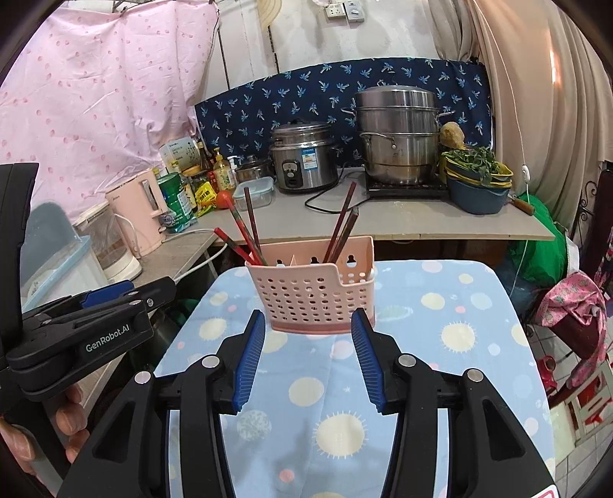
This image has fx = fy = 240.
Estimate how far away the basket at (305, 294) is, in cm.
36.3
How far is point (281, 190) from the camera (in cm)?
94.6
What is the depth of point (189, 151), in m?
1.012
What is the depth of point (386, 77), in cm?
75.3
